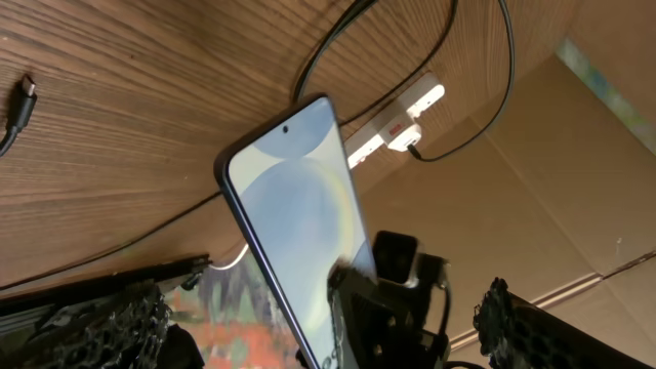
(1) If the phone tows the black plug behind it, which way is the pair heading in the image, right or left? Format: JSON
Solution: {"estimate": "right"}
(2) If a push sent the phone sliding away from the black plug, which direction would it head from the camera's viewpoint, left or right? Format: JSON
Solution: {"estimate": "right"}
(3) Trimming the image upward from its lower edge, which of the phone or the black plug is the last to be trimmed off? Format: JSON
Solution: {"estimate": "the black plug"}
